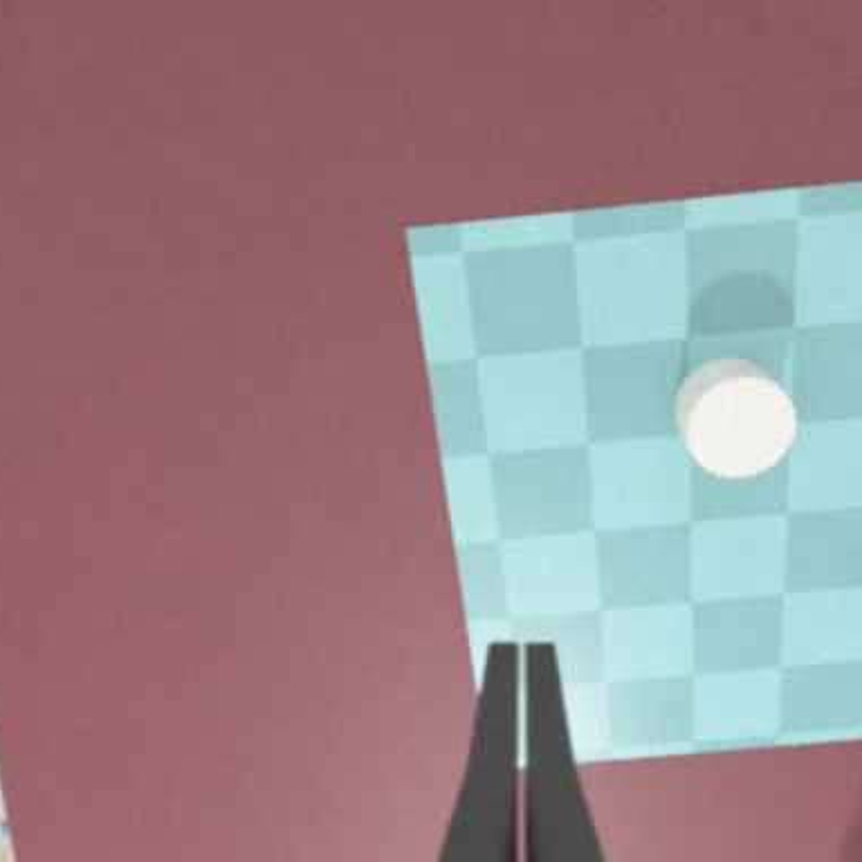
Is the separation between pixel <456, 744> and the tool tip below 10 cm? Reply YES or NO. NO
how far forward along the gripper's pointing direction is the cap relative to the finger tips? 16.0 cm
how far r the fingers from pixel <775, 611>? 24.7 cm
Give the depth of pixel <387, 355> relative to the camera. 30.2 cm
